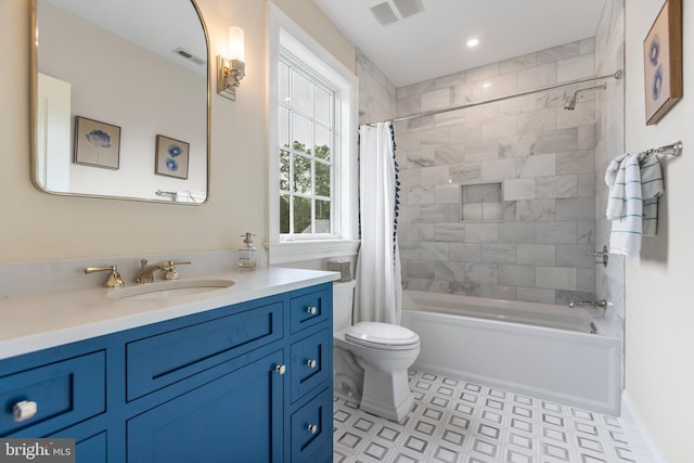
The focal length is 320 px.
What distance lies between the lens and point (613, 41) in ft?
6.92

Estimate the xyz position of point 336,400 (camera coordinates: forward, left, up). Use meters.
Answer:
(2.06, 0.07, -1.09)

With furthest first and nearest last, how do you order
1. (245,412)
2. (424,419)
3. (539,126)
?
(539,126) > (424,419) > (245,412)

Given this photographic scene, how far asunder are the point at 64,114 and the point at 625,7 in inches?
110

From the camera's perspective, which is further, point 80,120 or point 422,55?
point 422,55

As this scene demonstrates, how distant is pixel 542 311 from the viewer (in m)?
2.65

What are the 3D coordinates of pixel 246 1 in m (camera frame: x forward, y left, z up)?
(1.69, 0.53, 1.21)

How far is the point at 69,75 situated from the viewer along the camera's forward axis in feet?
3.46

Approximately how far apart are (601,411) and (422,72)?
3018 millimetres

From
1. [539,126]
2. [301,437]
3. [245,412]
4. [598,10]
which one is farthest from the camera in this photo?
[539,126]

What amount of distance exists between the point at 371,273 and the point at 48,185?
196 cm

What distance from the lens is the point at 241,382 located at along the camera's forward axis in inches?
38.7

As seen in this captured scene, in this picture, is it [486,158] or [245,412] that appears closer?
[245,412]

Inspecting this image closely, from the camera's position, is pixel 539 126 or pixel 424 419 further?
pixel 539 126

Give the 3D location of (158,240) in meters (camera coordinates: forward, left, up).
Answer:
(1.30, 0.76, -0.04)

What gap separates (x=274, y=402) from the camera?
110 centimetres

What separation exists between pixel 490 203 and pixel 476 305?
967mm

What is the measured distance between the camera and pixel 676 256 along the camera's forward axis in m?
1.22

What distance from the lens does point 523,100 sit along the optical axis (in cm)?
288

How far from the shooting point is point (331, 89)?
2.58 m

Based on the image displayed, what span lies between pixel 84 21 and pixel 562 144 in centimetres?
319

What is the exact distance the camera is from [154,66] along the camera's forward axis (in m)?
1.29

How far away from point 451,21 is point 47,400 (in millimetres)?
2893
